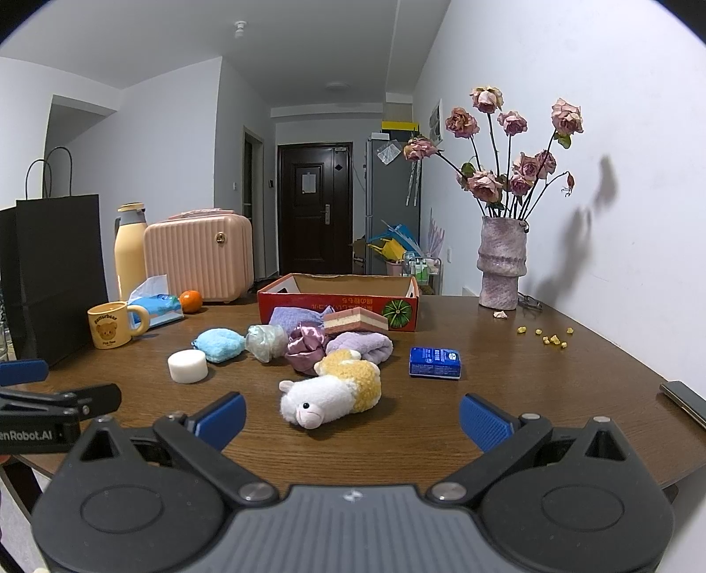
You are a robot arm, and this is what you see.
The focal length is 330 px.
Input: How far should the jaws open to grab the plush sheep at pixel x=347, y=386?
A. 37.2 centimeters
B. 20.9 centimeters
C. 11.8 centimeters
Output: C
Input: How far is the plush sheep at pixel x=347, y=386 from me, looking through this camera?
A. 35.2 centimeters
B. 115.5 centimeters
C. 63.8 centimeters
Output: A
